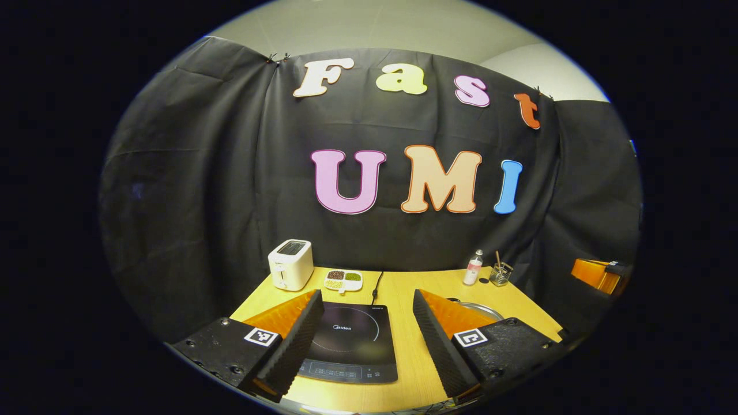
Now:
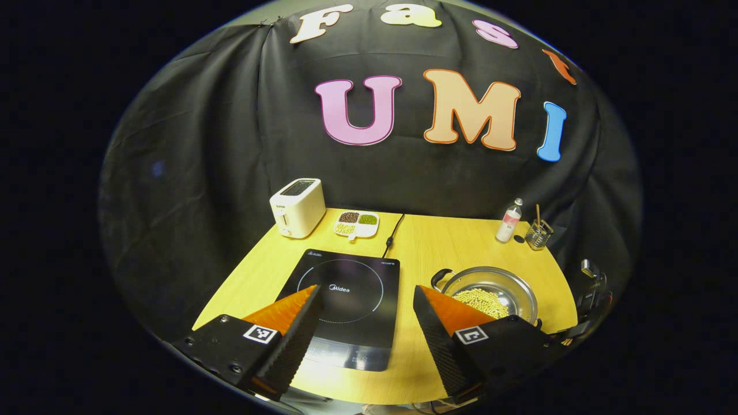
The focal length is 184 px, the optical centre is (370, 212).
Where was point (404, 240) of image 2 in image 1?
[386, 292]
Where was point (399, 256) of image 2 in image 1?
[385, 303]
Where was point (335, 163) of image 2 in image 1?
[322, 228]
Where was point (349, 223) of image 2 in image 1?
[337, 279]
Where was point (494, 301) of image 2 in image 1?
hidden
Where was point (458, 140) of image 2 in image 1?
[428, 209]
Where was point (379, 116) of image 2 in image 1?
[364, 188]
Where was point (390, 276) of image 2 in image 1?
[380, 317]
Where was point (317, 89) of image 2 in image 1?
[313, 156]
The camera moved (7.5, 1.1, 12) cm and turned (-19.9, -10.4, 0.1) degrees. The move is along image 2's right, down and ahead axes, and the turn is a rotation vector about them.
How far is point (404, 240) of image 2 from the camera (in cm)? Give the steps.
Match in image 1: (386, 292)
Lens distortion: too large to triangulate
Depth by eye: about 61.1 cm
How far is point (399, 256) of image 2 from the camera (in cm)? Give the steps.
Match in image 1: (385, 303)
Lens distortion: too large to triangulate
Depth by eye: about 54.3 cm
